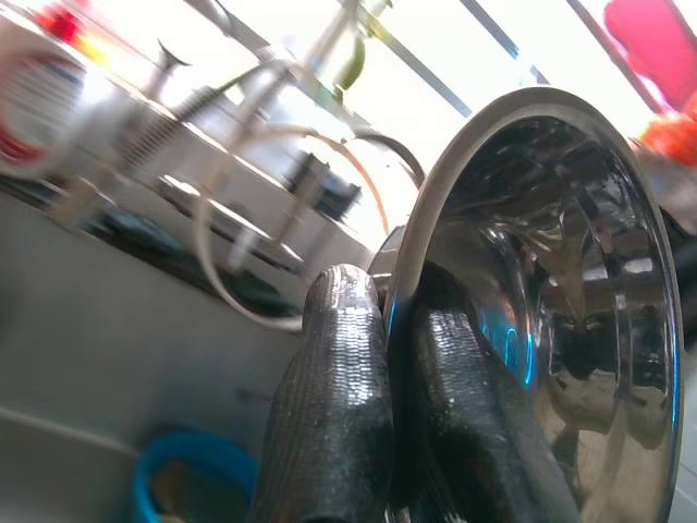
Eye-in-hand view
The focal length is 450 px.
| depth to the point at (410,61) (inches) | 22.0 |
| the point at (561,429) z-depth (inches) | 6.4 |
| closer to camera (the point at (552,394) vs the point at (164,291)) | point at (552,394) |
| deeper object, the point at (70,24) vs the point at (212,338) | point at (212,338) |
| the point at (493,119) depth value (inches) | 3.8 |
